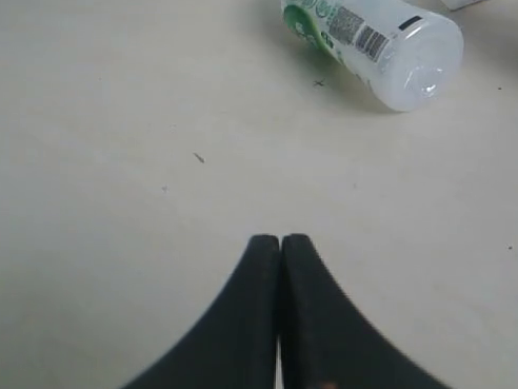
Operator: How far off is the white-and-green bottle near (x=403, y=49) from the hand's fingertips? (in millimeters)
Robot: about 220 mm
